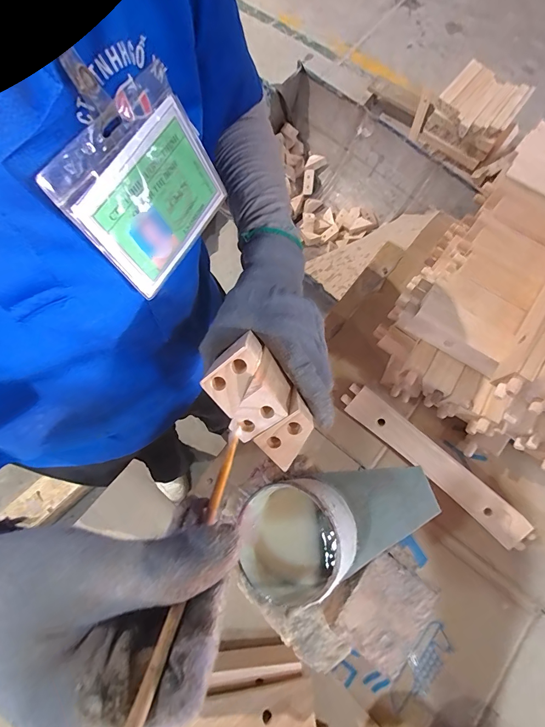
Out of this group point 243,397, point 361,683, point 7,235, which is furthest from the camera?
point 361,683

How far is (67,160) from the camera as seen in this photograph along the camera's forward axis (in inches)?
6.53

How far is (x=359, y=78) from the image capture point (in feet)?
5.40

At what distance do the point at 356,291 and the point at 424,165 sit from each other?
2.810ft

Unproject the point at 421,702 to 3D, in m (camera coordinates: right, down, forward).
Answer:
(0.165, 0.374, 0.389)

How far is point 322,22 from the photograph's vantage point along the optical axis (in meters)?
1.84

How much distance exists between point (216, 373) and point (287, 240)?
143 mm

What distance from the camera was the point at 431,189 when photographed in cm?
112.6

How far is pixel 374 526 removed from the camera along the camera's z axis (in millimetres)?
269

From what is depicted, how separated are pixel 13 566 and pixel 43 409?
121 mm

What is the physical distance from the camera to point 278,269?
0.29 metres

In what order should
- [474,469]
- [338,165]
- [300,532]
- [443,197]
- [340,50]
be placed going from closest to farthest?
[300,532] → [474,469] → [443,197] → [338,165] → [340,50]

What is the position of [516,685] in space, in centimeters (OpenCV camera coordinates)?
(27.2, 35.9, 39.2)

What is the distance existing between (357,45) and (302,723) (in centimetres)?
241.8

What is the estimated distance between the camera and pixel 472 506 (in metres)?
0.43

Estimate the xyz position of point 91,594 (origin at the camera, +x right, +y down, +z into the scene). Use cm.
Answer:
(-6.5, 8.2, 12.5)

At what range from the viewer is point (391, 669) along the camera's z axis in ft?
0.82

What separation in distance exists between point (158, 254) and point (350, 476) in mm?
220

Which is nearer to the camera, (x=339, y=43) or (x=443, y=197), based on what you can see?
(x=443, y=197)

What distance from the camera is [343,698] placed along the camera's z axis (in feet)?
1.27

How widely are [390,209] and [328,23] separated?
1.35 meters

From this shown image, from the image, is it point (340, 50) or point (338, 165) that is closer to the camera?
point (338, 165)

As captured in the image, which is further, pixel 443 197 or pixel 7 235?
pixel 443 197
